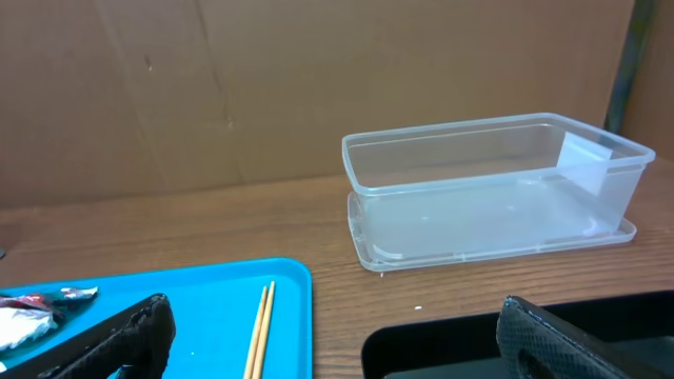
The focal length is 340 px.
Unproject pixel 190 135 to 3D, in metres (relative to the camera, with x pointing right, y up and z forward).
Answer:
(-0.249, 0.091, 0.589)

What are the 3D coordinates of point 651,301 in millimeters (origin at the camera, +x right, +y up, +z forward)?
(244, -87, 261)

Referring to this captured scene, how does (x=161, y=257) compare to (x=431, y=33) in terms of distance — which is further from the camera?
(x=431, y=33)

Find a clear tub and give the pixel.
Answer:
(490, 190)

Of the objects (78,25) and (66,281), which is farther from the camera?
(78,25)

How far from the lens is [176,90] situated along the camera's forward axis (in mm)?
552

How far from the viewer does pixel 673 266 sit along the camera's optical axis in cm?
34.4

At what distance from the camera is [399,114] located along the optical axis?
1.916 ft

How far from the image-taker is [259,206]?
21.91 inches

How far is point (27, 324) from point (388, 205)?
1.200ft

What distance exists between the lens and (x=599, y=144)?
0.406 m

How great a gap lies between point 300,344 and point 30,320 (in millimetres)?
264

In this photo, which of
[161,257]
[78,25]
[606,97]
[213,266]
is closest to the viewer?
[213,266]

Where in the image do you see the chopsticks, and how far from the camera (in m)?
(259, 332), 0.319 m

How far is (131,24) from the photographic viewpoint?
19.82 inches

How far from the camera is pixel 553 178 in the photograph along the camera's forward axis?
0.345m

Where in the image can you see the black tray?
[442, 347]

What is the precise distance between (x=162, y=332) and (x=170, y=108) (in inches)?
21.82

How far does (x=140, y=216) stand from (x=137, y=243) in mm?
92

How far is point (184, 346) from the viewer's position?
314 mm
